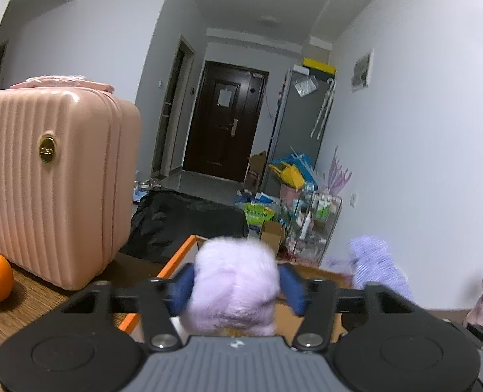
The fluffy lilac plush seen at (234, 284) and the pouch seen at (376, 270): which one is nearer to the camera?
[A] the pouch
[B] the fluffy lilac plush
B

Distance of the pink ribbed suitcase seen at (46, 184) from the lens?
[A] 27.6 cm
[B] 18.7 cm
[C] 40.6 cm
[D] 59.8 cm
B

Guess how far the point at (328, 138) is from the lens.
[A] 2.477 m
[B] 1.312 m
A

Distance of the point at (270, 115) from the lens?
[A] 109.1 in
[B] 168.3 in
B

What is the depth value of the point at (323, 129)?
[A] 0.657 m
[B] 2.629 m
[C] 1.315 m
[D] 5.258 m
B

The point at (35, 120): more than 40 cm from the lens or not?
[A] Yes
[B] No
B

